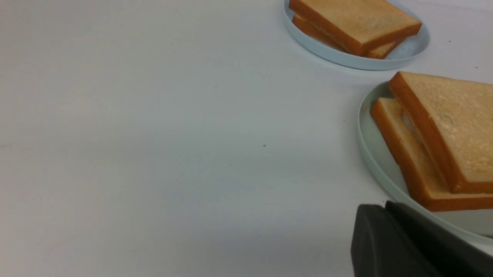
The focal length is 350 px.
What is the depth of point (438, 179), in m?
0.266
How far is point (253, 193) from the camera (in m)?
0.258
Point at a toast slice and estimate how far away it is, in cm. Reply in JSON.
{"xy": [430, 193], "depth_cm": 25.9}
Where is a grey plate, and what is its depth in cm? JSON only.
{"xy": [408, 51], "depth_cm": 42.4}
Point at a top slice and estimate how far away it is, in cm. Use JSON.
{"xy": [363, 23], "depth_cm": 38.7}
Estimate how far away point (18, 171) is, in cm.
24.4
